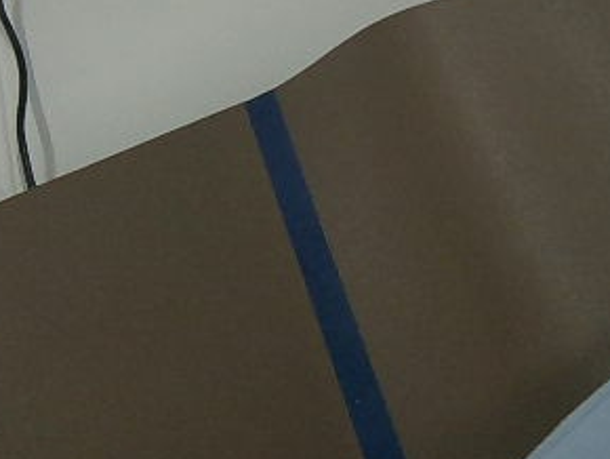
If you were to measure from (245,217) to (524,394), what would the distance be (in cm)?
9.6

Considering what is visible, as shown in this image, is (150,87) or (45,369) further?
(150,87)

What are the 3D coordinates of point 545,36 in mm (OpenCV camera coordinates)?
(72, -57, 287)

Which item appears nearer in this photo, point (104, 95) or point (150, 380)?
point (150, 380)

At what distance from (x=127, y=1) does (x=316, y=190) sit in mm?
234

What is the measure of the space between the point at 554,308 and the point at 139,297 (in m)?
0.118

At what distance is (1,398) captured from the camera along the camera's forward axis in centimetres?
28.9

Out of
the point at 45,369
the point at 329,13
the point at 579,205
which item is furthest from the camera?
the point at 329,13

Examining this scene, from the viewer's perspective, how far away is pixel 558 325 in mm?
253

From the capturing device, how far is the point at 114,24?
18.67 inches

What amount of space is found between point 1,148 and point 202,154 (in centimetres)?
19.1

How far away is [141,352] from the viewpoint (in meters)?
0.282

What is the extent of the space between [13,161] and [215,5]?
0.118 m

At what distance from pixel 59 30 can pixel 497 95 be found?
0.892 ft

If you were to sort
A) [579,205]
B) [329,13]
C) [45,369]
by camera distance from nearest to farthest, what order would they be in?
[579,205] < [45,369] < [329,13]

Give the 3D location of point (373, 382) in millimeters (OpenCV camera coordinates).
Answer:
(18, 40, 261)

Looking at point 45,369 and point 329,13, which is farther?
point 329,13

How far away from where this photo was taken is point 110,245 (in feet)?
0.979

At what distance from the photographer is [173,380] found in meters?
0.276

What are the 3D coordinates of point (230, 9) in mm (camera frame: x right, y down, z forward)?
(-35, -104, 460)

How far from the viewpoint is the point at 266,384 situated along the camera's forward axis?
269 millimetres

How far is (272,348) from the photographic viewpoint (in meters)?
0.272

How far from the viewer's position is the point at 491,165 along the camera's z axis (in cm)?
27.5
